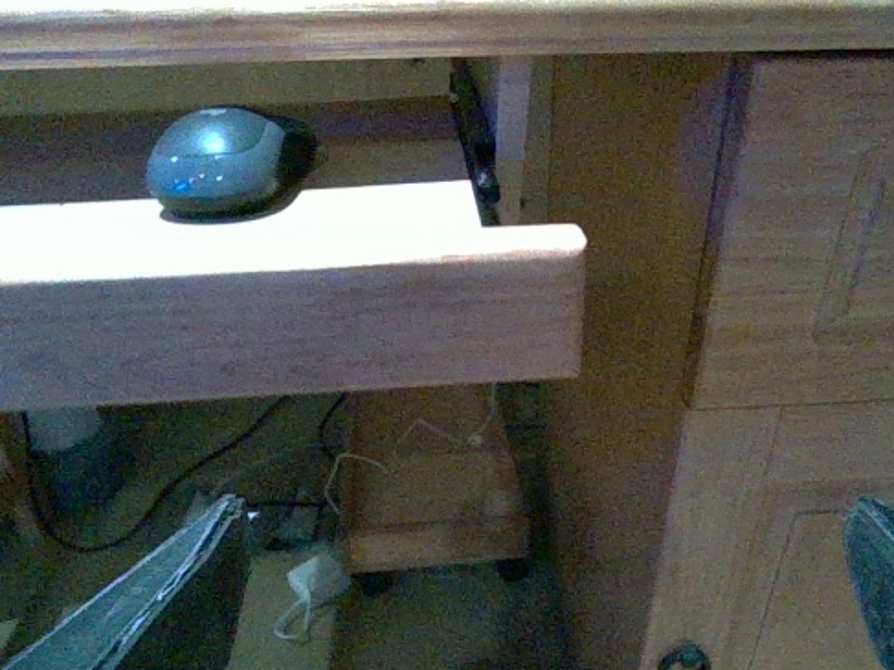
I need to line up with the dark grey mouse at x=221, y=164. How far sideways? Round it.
4 inches left
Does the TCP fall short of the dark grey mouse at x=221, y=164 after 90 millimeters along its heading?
yes
